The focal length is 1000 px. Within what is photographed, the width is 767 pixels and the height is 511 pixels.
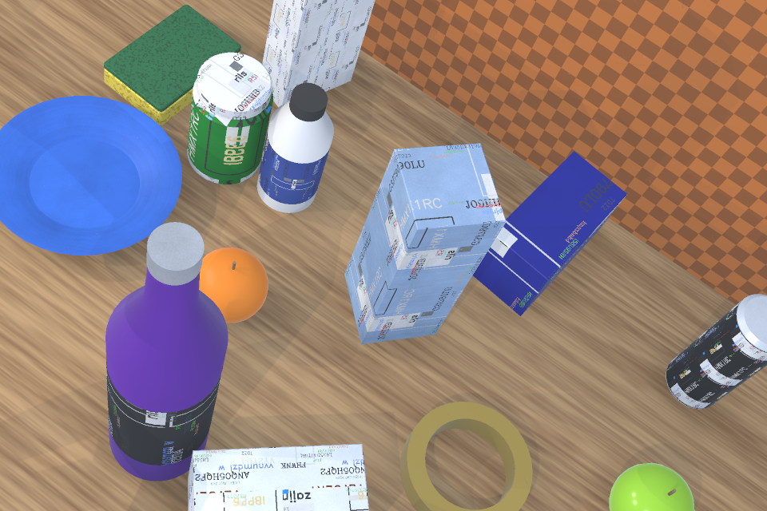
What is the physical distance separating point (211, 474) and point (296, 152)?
27.7 cm

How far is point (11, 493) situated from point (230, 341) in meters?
0.206

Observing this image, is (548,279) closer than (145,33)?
Yes

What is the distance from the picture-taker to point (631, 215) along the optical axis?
1451 millimetres

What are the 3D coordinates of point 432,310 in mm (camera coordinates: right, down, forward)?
(41, 47, 839)

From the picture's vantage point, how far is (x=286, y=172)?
863 millimetres

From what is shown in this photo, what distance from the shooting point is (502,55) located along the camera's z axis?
4.525 ft

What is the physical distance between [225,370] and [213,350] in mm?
214

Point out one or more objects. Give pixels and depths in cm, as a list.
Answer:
- jar [229,117]: 83.0 cm
- box [422,240]: 71.9 cm

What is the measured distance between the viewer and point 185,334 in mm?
592

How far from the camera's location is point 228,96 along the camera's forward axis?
0.827 m

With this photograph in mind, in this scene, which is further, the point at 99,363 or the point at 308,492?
the point at 99,363

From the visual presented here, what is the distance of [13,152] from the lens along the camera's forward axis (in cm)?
87.1

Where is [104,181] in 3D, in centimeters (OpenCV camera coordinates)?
(-24.7, -6.5, 88.7)

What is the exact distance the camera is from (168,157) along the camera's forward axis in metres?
0.898

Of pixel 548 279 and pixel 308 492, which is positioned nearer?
pixel 308 492

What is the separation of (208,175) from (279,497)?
32.0 centimetres

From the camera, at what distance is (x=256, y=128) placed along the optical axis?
2.791ft
